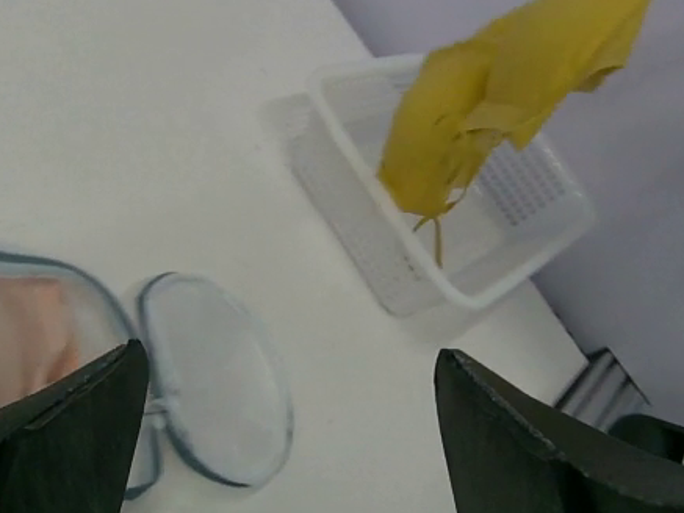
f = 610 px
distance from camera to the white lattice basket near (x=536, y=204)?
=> roughly 0.788 meters
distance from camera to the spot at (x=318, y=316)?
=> roughly 0.560 meters
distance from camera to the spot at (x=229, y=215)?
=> roughly 0.558 meters
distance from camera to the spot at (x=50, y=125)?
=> roughly 0.494 meters
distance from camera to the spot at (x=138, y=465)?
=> roughly 0.328 meters
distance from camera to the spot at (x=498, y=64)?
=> roughly 0.422 meters
